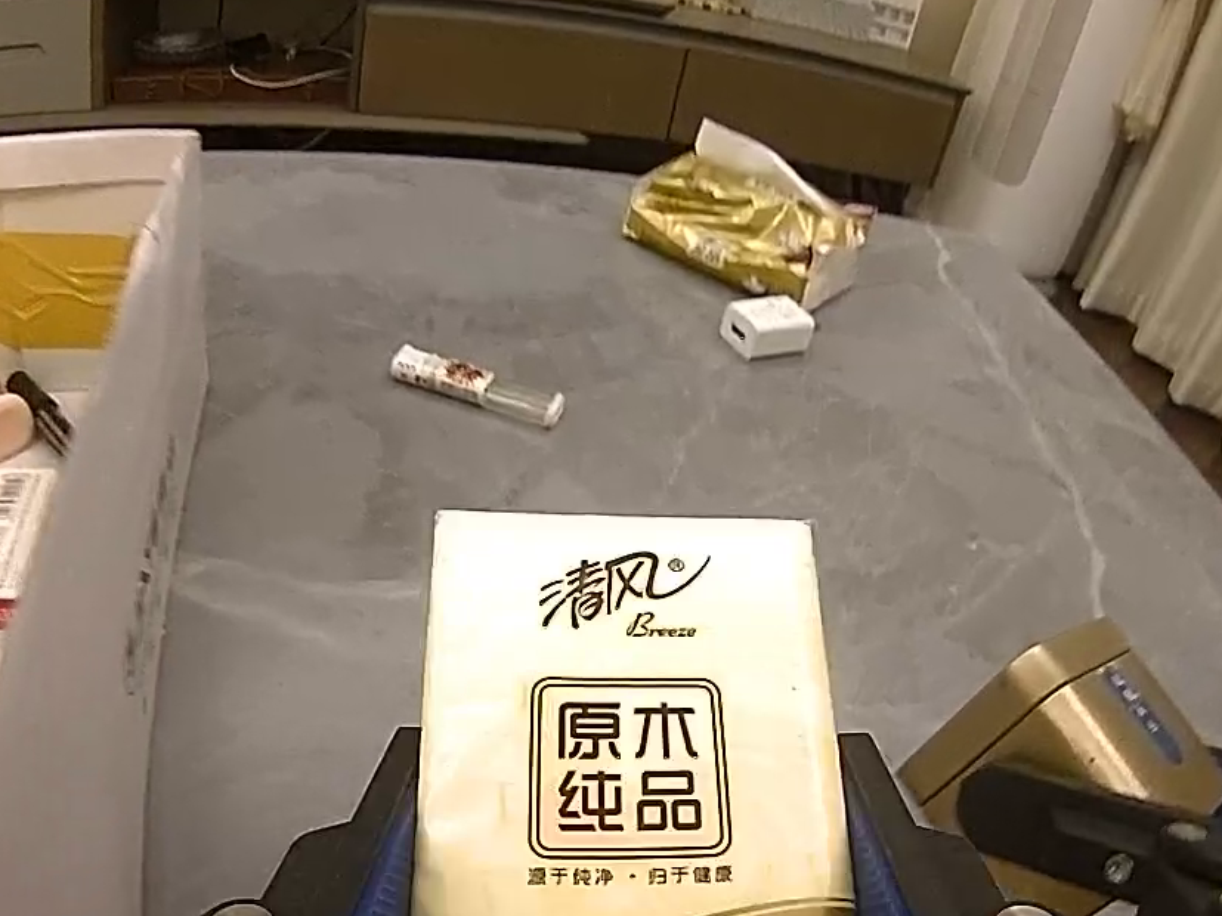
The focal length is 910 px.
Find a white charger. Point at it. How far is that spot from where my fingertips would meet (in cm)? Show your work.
Where the fingertips would meet: pixel (629, 752), depth: about 13.1 cm
White charger: pixel (767, 328), depth: about 47.7 cm
Forward = object depth - fingertip depth = 47.7 - 13.1 = 34.6 cm
Right of the fingertips: about 7.3 cm
Down from the fingertips: about -13.5 cm
Straight-line distance = sqrt(forward^2 + right^2 + down^2) = sqrt(34.6^2 + 7.3^2 + (-13.5)^2) = 37.9 cm
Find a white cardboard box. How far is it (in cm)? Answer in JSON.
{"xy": [147, 476], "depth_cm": 23.3}
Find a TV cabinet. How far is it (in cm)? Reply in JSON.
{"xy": [398, 48], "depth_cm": 137.2}
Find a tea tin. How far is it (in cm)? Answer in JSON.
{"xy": [1077, 712], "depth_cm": 15.3}
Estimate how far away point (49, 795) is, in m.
0.14
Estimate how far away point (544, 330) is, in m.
0.47
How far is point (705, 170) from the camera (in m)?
0.56
